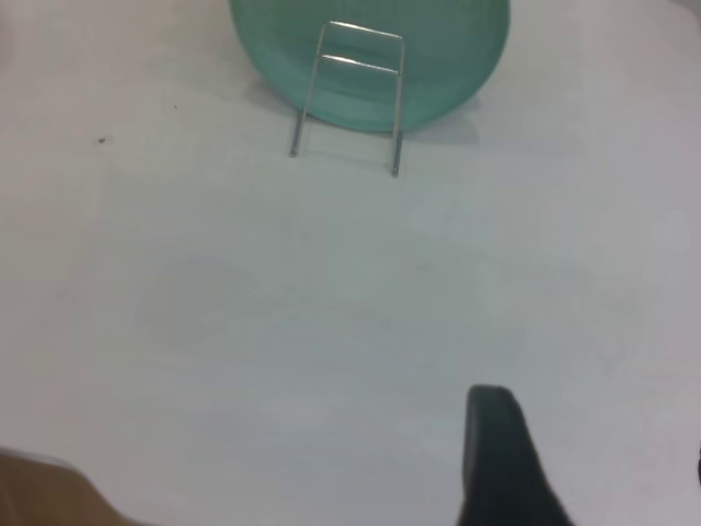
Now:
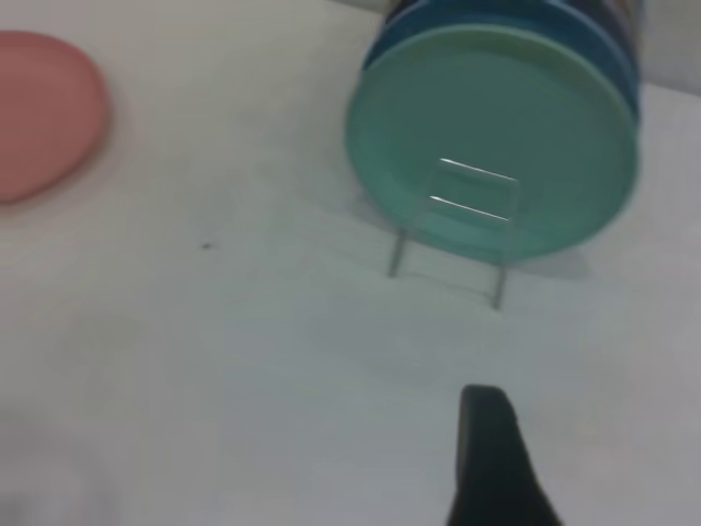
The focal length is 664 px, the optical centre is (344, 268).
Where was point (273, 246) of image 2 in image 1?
[170, 136]
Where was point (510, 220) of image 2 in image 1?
[400, 88]
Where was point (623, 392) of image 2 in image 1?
[515, 237]
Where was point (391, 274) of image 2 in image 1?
[293, 153]
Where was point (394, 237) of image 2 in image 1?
[292, 119]
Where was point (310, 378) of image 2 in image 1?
[222, 253]
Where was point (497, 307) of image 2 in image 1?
[396, 174]
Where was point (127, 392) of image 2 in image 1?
[35, 283]
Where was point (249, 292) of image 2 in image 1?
[151, 180]
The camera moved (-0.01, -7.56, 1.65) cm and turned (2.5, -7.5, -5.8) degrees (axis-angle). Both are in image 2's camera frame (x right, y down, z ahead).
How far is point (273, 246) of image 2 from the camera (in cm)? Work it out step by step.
In image 1: (170, 136)
Lens distortion: small
Without the rotation = (170, 136) rotated by (-2.5, 7.5, 5.8) degrees = (273, 157)
Parallax in y = 157 - 246 = -89 px
Pixels from centre = 157 - 268 = -111 px
Depth = (focal length * move down - pixels from centre * move ahead) / parallax = (664 * (-7.56) - (-111) * 1.65) / (-89) = (-5019.84 - (-183.15)) / (-89) = -4836.69 / (-89) = 54.3 cm
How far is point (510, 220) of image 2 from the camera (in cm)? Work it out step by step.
In image 1: (400, 88)
Lens distortion: small
Without the rotation = (400, 88) rotated by (-2.5, 7.5, 5.8) degrees = (505, 126)
Parallax in y = 126 - 220 = -94 px
Pixels from centre = 126 - 268 = -142 px
Depth = (focal length * move down - pixels from centre * move ahead) / parallax = (664 * (-7.56) - (-142) * 1.65) / (-94) = (-5019.84 - (-234.3)) / (-94) = -4785.54 / (-94) = 50.9 cm
